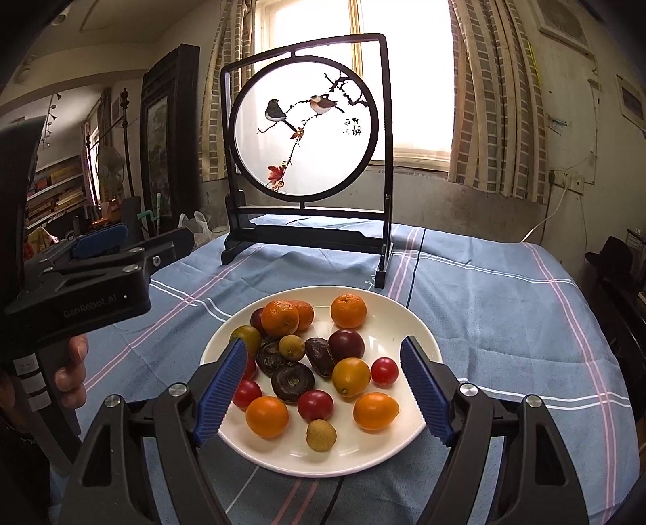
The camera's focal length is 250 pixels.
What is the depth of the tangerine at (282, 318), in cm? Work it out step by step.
Physical size ≈ 4.3 cm
Edges: (261, 318), (298, 318)
Size in pixels = 298 - 261 = 37 px
Distance from the camera = focal length · physical size / size in pixels = 250 · 4.3 / 37 = 29.1 cm
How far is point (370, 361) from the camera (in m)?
0.269
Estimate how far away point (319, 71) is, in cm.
34.1
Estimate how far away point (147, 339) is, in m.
0.302
